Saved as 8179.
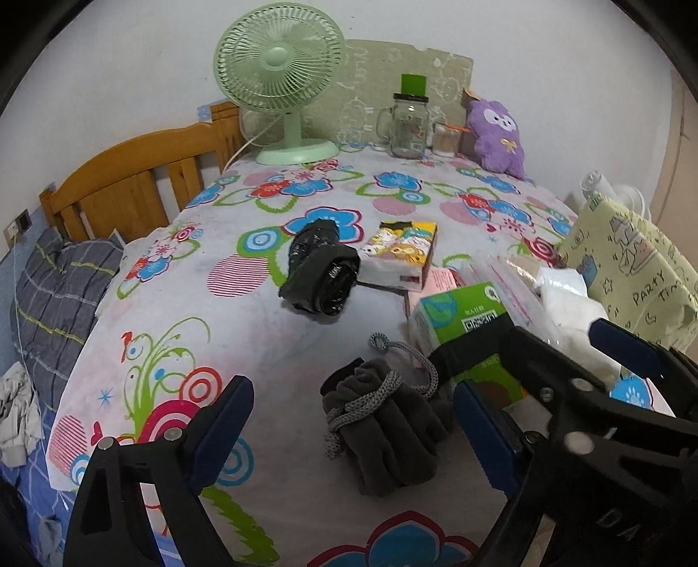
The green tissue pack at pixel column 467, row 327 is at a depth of 132 mm.
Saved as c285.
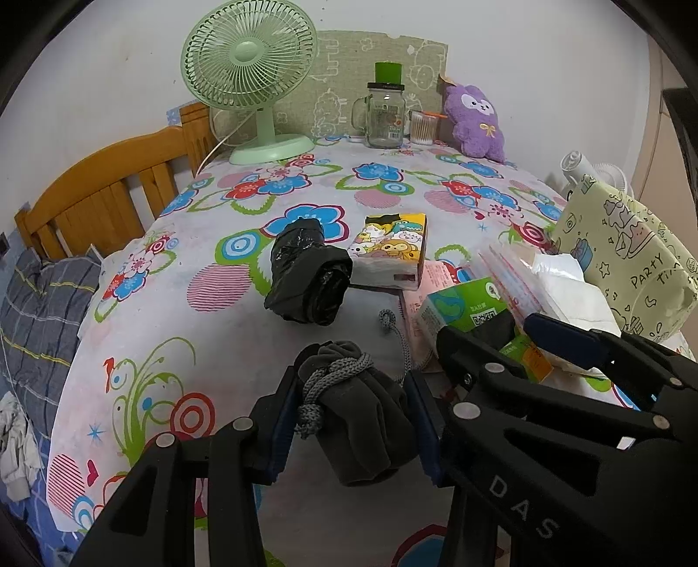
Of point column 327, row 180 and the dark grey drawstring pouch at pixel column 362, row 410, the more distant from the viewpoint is point column 327, row 180.
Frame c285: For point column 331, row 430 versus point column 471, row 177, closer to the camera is point column 331, row 430.
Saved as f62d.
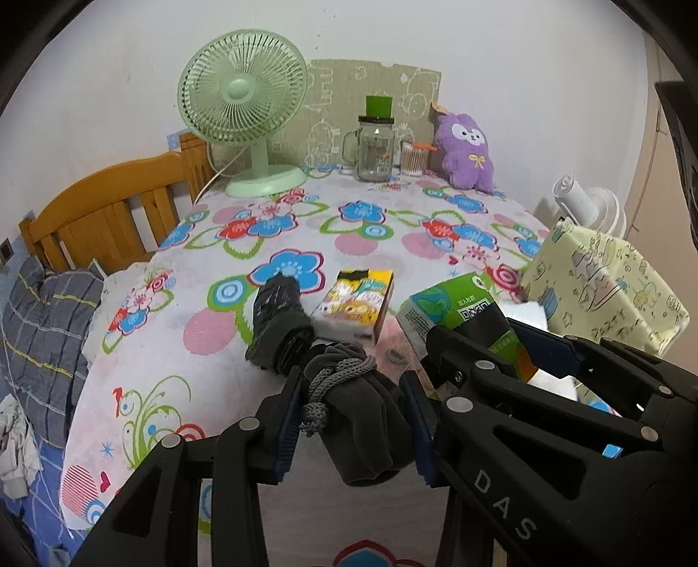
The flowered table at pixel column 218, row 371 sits 192 mm from the camera.
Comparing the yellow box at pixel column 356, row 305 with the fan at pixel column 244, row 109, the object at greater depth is the fan.
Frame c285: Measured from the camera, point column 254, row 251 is 222 mm away.
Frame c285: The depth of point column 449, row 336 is 114 mm.
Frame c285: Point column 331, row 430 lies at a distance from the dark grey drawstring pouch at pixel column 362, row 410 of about 16 mm.
